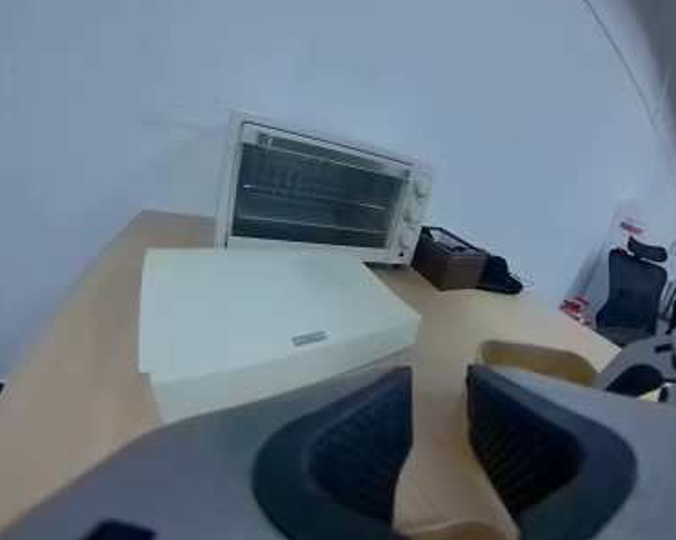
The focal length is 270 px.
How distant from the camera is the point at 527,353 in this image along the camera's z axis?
0.914 ft

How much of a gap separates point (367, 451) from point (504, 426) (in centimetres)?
4.5

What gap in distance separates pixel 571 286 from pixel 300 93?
2172 millimetres

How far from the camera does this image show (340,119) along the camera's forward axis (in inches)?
27.44

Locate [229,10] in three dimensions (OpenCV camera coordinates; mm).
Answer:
(-311, -583, 503)

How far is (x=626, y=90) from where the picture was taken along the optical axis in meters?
0.86

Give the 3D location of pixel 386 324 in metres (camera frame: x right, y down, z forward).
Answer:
(0.060, 0.072, 0.355)

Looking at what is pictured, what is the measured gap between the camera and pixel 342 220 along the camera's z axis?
1.876 feet

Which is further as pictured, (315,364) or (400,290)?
(400,290)

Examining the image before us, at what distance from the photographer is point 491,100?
753 millimetres

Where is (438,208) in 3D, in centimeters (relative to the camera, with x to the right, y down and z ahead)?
(35.4, -22.1, 91.8)

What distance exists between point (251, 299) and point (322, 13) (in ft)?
2.31

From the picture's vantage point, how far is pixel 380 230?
601mm

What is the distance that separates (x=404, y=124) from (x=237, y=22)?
20.87 inches

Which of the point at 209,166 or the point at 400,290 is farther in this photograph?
the point at 209,166

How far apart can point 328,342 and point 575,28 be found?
160.2 cm

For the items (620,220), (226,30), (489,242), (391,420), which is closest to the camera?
(391,420)

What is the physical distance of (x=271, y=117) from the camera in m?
0.66

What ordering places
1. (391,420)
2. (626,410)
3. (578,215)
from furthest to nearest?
(578,215) → (391,420) → (626,410)

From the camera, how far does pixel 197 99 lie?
1.963 ft

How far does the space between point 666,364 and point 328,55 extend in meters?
0.86

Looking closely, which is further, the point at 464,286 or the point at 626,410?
the point at 464,286

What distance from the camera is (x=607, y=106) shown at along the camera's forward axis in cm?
88.4
